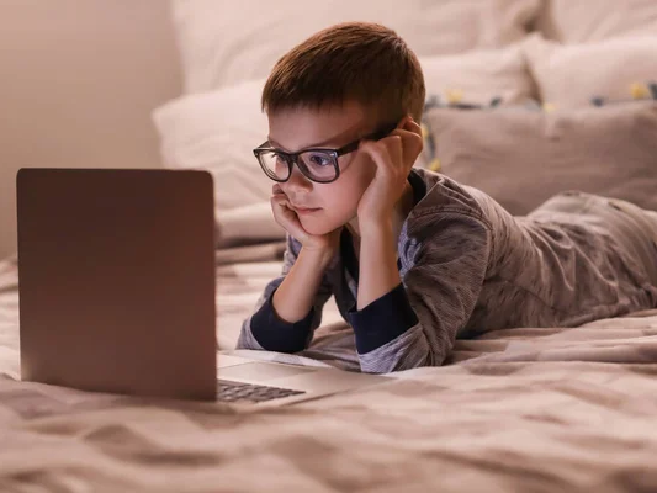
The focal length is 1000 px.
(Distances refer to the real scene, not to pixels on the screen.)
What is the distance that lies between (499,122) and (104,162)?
138 cm

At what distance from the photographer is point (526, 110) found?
7.02 ft

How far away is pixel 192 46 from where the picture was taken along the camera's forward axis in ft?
8.98

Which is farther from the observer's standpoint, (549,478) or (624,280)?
(624,280)

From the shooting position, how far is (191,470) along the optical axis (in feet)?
2.43

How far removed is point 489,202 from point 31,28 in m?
1.95

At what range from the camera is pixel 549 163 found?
2.02m

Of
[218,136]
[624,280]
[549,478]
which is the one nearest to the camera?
[549,478]

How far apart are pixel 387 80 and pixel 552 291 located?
42 cm

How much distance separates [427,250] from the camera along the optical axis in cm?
124

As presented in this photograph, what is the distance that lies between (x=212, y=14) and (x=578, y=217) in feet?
4.49

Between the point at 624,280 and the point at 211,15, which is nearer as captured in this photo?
the point at 624,280

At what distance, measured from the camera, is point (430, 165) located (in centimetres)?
211

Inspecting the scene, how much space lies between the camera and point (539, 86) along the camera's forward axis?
2.42 m

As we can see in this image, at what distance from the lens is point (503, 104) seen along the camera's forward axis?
2.32 metres

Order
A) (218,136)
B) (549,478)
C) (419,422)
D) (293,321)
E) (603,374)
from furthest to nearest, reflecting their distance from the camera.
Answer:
(218,136) → (293,321) → (603,374) → (419,422) → (549,478)

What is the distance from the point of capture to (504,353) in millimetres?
1187

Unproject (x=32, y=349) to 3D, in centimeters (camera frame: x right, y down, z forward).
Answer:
(-32, 11, 109)

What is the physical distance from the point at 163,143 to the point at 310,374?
150cm

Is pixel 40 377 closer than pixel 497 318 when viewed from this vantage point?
Yes

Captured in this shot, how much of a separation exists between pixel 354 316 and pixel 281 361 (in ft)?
0.46

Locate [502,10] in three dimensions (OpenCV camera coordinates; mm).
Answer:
(443, -602, 2545)

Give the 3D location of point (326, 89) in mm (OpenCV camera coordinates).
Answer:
(-3, -184, 1171)
